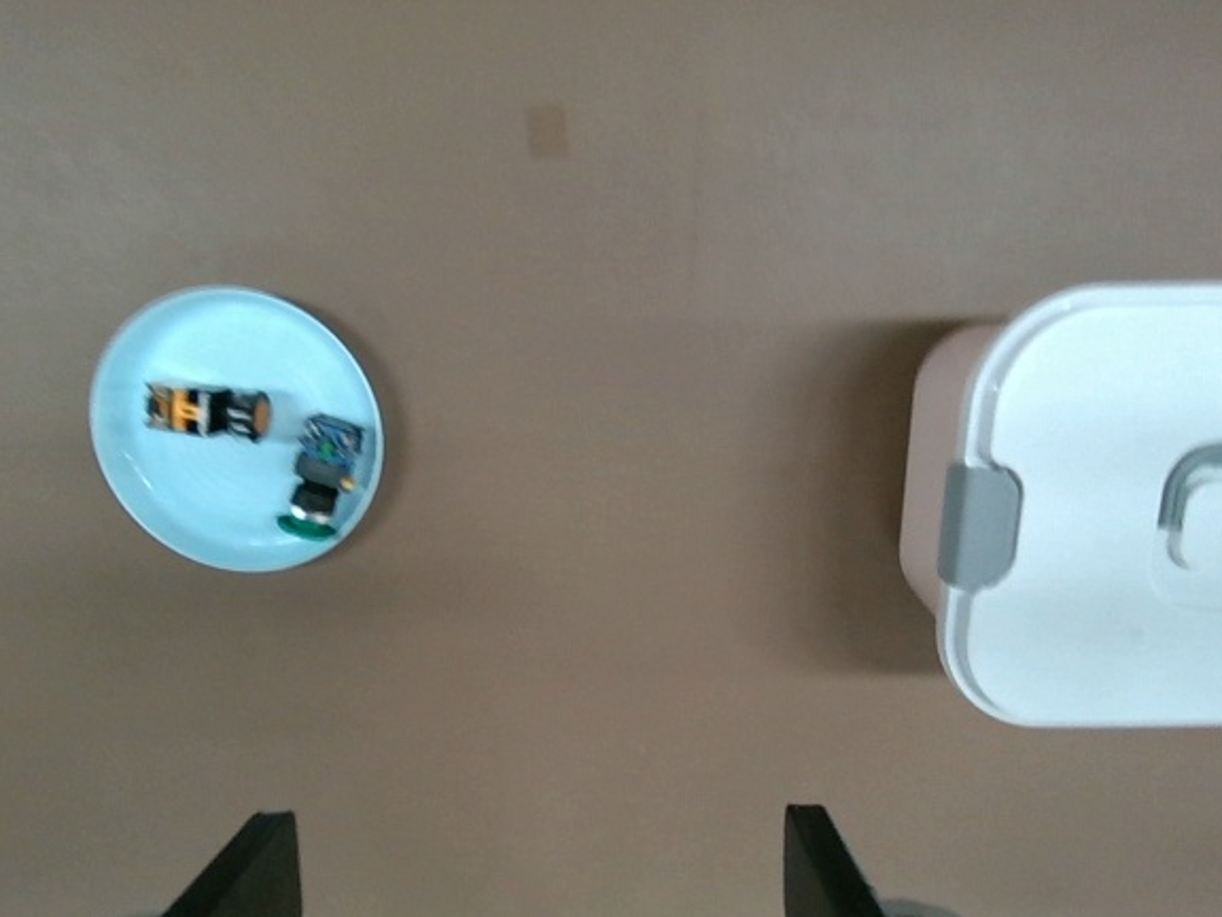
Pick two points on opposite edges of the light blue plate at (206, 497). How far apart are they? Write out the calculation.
True size ≈ 18.4 cm
Edges: (140, 524), (331, 334)
Size in the image = sqrt((331 - 140)^2 + (524 - 334)^2) = 269 px
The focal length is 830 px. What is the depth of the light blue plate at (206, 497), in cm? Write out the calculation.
Distance = focal length * true size / size in the image = 830 * 18.4 / 269 = 56.8 cm
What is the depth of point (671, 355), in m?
0.54
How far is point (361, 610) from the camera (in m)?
0.59
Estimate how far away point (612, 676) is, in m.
0.60
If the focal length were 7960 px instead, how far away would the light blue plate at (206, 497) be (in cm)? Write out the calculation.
Distance = focal length * true size / size in the image = 7960 * 18.4 / 269 = 544.5 cm
